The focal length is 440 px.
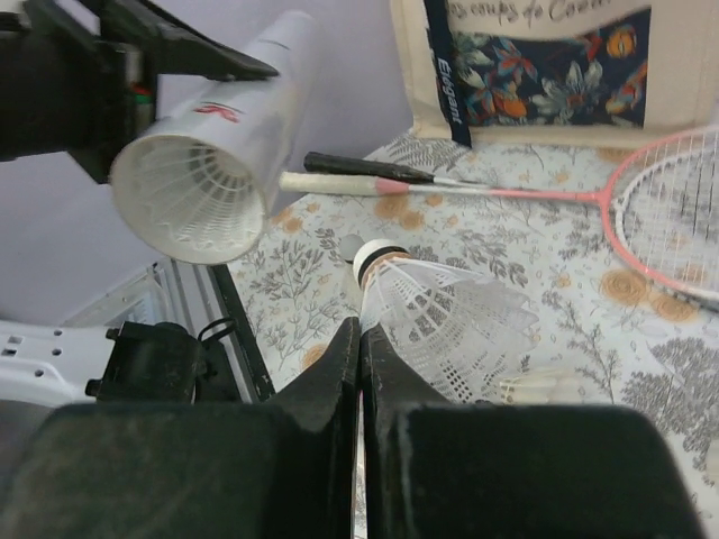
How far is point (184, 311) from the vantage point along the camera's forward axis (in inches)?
22.83

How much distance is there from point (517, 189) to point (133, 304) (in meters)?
0.535

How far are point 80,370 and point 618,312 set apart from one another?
0.446 metres

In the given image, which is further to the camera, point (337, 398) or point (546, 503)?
point (337, 398)

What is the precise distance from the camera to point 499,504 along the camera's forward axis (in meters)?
0.029

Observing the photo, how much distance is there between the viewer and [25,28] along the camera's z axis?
0.713 ft

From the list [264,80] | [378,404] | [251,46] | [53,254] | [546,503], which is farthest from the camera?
[53,254]

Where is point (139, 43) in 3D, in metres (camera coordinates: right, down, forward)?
(-0.105, -0.108, 0.204)

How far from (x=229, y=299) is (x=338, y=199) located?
0.198 m

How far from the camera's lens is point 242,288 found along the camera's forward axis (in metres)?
0.570

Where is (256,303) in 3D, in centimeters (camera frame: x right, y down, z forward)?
(-13.3, 3.6, 54.5)

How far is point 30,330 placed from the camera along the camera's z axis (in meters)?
0.337

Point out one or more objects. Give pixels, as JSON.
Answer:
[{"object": "shuttlecock", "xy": [449, 320]}]

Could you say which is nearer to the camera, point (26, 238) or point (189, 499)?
point (189, 499)

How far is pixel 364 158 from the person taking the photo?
25.14 inches

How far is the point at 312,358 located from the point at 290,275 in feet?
0.418

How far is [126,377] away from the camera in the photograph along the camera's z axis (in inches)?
13.39

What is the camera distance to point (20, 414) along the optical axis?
57.5cm
